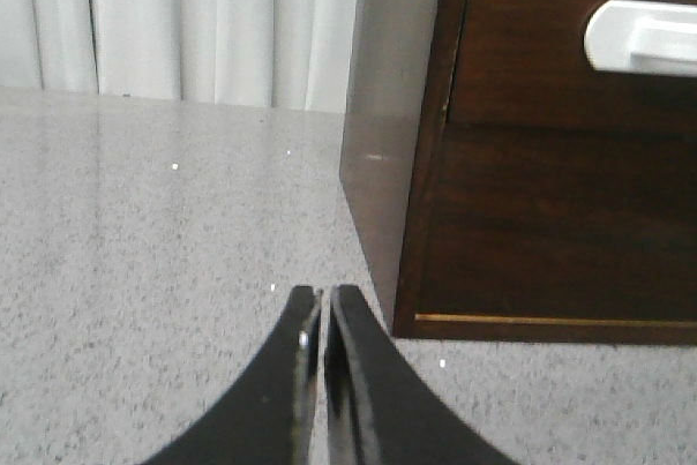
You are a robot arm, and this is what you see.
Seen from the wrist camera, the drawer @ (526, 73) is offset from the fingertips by 9 cm right.
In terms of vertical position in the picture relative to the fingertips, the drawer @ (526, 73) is further up.
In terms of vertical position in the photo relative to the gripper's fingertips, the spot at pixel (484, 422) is further down.
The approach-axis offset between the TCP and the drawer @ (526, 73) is 16 cm.
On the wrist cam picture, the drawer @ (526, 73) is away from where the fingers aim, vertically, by 2 cm up.
